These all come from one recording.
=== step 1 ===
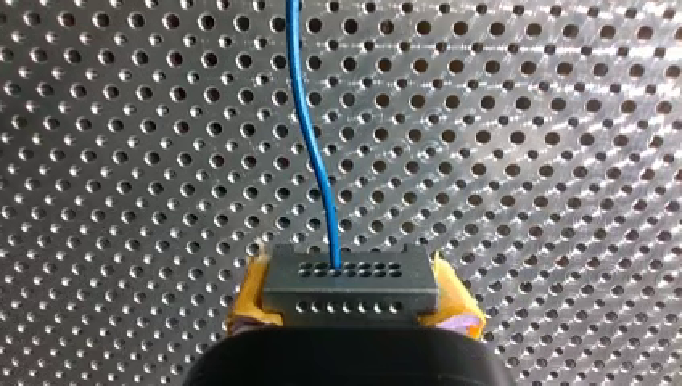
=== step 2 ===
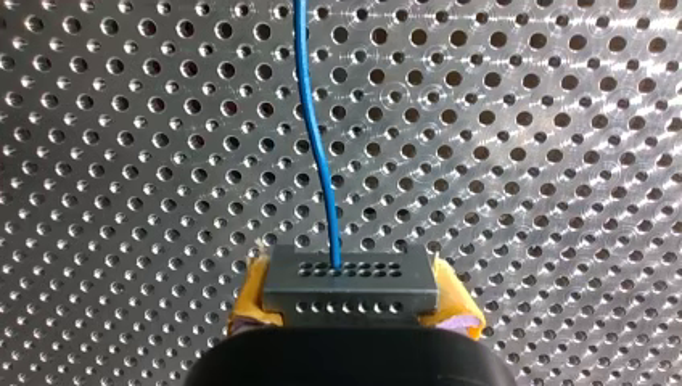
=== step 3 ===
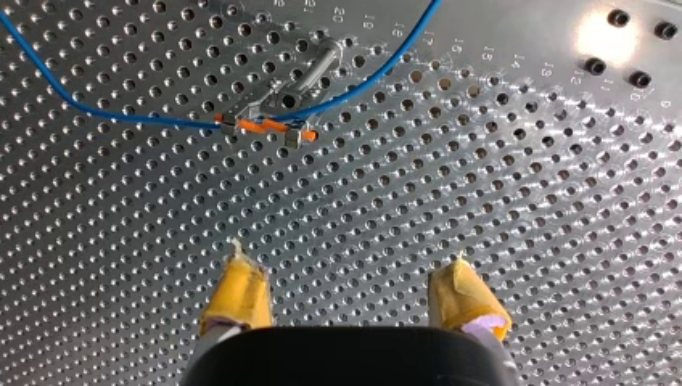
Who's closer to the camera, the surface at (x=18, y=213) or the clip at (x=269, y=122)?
The clip at (x=269, y=122)
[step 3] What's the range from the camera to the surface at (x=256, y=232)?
About 15.9 in
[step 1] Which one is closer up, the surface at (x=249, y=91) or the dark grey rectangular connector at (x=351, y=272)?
The dark grey rectangular connector at (x=351, y=272)
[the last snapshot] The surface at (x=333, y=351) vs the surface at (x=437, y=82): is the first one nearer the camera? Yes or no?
Yes
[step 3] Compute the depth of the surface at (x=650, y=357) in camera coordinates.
About 16.0 in
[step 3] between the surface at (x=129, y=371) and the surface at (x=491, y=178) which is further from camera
The surface at (x=129, y=371)
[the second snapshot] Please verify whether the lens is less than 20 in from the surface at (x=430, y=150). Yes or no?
Yes
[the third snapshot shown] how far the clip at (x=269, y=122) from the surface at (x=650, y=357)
About 15.6 in
